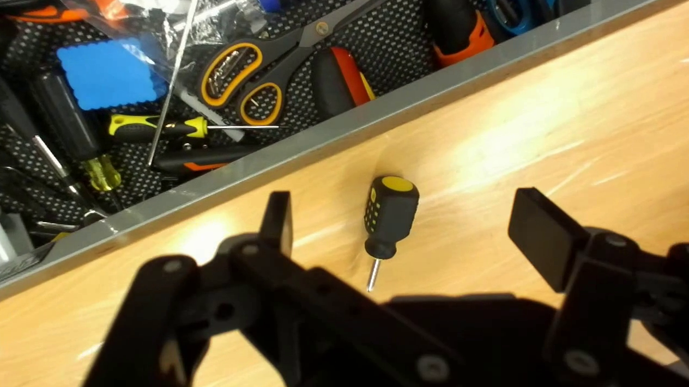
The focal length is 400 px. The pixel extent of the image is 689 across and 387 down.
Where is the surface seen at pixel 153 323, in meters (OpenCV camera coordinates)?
(-0.040, 0.027, 0.083)

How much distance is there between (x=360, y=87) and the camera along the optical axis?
0.42 m

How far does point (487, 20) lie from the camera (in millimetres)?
445

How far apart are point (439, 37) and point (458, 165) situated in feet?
0.51

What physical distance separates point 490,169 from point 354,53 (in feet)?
0.63

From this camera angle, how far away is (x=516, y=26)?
17.69 inches

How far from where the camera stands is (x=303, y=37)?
1.357 ft

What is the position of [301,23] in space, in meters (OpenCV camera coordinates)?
(-0.044, -0.175, 0.410)

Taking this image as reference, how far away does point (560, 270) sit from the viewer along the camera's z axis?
127 millimetres

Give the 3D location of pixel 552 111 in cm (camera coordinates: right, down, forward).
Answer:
(19.6, -7.7, 37.8)

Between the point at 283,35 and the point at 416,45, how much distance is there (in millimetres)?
150

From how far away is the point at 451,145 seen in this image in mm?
372

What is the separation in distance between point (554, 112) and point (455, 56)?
0.12 metres

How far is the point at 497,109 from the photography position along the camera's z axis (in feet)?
1.20

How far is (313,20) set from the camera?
16.21 inches

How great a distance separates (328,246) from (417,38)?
0.25m

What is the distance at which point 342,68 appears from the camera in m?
0.41

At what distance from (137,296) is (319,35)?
14.84 inches
